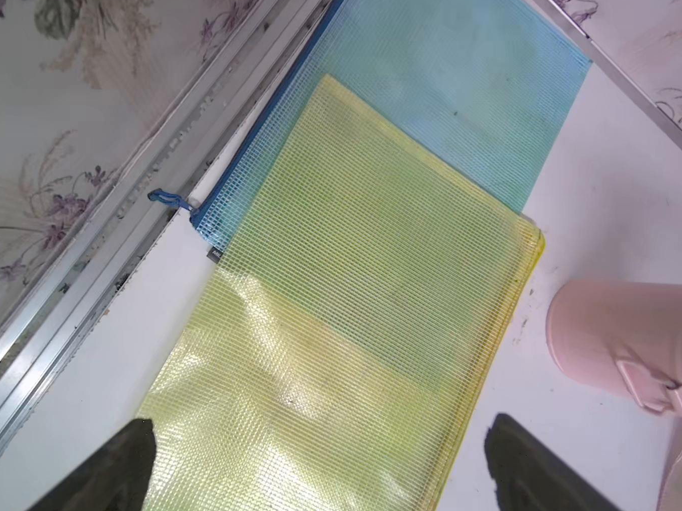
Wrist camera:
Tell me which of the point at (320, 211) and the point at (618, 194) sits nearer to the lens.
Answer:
the point at (320, 211)
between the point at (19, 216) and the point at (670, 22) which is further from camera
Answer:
the point at (670, 22)
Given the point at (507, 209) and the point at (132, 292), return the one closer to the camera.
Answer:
the point at (132, 292)
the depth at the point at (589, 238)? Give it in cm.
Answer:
34.0 centimeters
